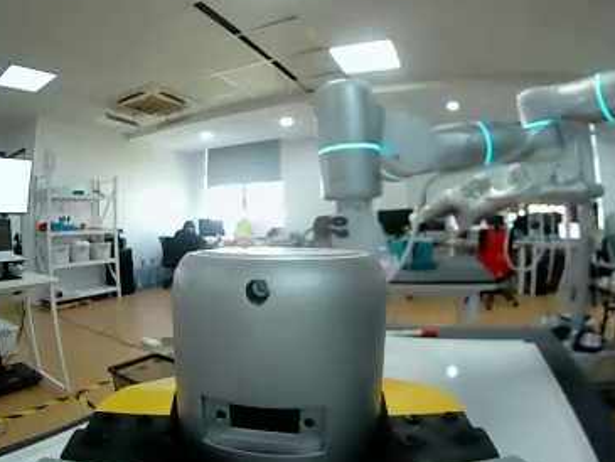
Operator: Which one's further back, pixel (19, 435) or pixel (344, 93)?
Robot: pixel (19, 435)
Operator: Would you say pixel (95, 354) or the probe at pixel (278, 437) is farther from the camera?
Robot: pixel (95, 354)
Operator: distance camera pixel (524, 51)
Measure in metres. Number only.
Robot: 2.68
